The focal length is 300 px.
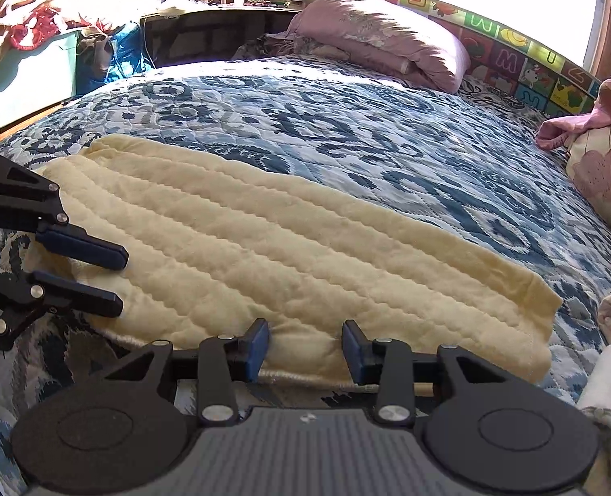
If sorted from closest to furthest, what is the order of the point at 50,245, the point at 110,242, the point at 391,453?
the point at 391,453, the point at 50,245, the point at 110,242

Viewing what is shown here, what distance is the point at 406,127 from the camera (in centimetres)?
49.6

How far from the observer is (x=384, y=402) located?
0.196 feet

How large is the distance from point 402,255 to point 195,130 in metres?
0.334

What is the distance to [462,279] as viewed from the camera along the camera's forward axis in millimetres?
197

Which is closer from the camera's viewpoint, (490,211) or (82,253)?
(82,253)

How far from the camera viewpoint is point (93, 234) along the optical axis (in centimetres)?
17.3

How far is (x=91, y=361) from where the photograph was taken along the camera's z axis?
0.139m

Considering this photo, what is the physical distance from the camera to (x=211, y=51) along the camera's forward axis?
158.2 cm

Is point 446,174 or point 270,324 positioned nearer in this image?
point 270,324

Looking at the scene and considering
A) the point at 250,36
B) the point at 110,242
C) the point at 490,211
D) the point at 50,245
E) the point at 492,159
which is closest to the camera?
the point at 50,245

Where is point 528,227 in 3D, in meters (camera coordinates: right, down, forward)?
(0.292, -0.029, 0.314)

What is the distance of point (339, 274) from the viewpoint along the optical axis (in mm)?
186

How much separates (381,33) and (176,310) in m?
1.063

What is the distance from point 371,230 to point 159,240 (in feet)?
0.494

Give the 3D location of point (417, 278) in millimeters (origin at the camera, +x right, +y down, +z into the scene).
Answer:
(76, 20, 195)

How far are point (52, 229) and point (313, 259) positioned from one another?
0.167 metres

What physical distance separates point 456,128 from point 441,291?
1.788 ft

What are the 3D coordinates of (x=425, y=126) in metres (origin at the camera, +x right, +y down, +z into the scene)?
(0.235, -0.240, 0.525)

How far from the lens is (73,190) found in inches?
7.67

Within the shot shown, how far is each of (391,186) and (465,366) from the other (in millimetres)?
264

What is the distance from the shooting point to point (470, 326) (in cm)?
16.6

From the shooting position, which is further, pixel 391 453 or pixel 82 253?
pixel 82 253
